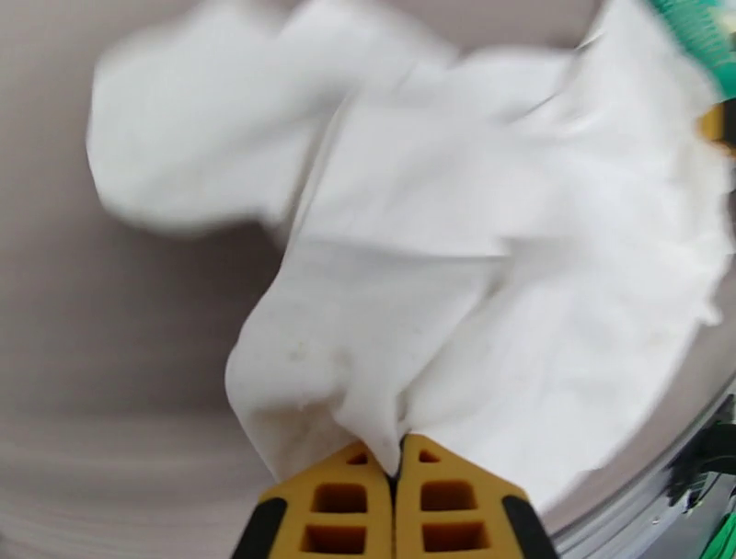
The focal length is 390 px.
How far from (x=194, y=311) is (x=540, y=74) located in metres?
0.23

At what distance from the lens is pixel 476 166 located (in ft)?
0.57

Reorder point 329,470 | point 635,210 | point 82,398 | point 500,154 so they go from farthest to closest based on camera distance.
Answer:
point 635,210, point 500,154, point 82,398, point 329,470

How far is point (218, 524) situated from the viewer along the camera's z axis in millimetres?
142

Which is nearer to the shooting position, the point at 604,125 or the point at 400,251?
the point at 400,251

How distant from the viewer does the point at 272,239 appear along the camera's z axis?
0.545 ft

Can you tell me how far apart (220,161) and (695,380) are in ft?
1.54

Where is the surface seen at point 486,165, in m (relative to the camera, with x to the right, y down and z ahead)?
(0.051, -0.052, 0.176)

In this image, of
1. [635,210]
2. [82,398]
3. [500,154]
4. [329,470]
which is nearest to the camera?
[329,470]

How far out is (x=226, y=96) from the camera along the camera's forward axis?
0.15 m

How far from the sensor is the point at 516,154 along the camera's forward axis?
184mm

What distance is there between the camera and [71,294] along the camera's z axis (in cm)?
13.0

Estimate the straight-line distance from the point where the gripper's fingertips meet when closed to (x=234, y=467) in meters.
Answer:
0.10

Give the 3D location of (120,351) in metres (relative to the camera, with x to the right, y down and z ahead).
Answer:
(-0.114, 0.035, 0.137)

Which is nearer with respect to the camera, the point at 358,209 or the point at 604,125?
the point at 358,209

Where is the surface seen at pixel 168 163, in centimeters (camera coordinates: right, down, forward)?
(-9.1, -4.7, 14.4)

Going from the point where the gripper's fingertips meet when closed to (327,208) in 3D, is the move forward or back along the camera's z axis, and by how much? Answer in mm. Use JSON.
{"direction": "forward", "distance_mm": 66}

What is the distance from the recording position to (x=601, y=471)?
22.8cm

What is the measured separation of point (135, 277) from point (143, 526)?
12.4 cm

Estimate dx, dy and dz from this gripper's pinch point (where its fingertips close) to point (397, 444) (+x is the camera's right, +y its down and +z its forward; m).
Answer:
(0.002, -0.010, -0.009)

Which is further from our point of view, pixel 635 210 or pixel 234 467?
pixel 635 210

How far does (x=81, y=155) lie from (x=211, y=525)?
0.617 feet

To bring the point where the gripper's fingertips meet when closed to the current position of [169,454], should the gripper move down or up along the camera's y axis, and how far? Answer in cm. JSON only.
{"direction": "down", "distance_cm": 3.4}

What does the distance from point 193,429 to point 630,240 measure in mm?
279

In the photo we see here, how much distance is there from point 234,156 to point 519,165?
0.450 feet

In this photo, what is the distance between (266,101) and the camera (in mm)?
153

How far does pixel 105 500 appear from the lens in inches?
4.79
